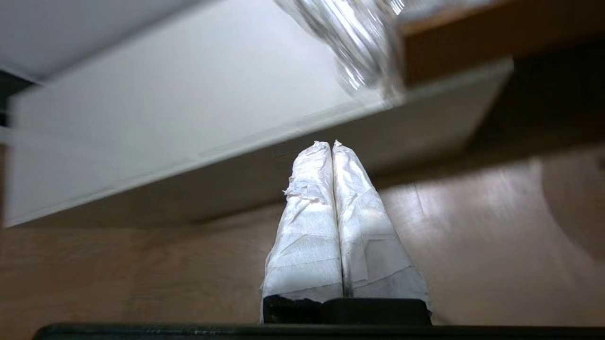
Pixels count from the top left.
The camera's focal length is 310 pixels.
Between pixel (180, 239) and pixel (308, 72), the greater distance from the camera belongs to pixel (180, 239).
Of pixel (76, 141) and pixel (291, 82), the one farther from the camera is pixel (76, 141).
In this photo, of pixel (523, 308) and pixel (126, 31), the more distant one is pixel (523, 308).
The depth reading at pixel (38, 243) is 161.6 cm.
